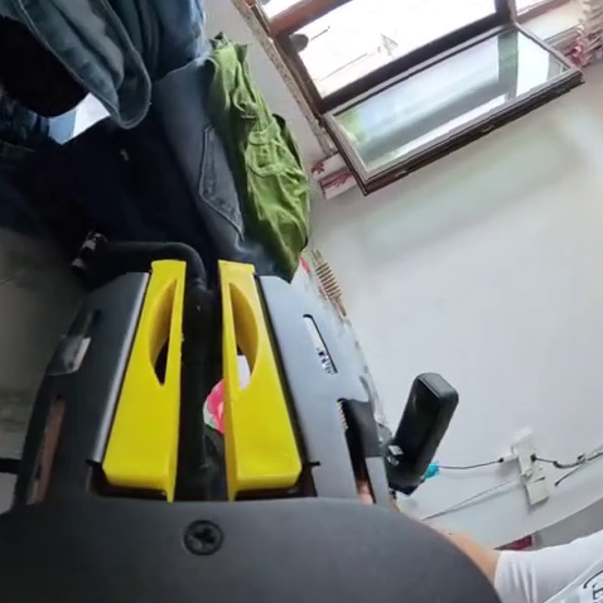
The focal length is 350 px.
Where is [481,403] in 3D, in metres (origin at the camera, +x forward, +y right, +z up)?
(1.931, 1.056, -0.589)

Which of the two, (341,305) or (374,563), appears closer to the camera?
(374,563)

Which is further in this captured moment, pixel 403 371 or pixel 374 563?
pixel 403 371

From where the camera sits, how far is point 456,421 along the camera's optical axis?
1947 mm

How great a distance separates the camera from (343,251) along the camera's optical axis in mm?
2588

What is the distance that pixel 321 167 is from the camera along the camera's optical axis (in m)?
2.457

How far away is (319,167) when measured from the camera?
246.3cm

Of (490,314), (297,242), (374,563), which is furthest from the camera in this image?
(490,314)

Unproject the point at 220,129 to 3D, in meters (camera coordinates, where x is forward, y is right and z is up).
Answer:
(0.329, -0.078, 0.177)

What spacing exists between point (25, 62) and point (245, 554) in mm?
346

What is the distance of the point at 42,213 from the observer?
1.109 ft

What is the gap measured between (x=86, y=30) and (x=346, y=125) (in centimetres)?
257.2

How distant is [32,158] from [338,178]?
234.7 cm

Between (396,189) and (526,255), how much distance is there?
1019mm

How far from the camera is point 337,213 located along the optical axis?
2686 mm

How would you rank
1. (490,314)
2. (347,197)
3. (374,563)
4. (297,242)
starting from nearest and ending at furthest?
(374,563) < (297,242) < (490,314) < (347,197)

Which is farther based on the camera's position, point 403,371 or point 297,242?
point 403,371

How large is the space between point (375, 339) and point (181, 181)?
210.3 centimetres

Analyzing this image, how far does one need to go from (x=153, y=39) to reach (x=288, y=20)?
6.840ft

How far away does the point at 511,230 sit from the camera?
2.091 metres

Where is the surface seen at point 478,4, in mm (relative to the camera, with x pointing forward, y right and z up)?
(1899, 1461, 2047)

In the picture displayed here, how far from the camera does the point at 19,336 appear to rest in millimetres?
312

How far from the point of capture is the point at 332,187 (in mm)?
2537
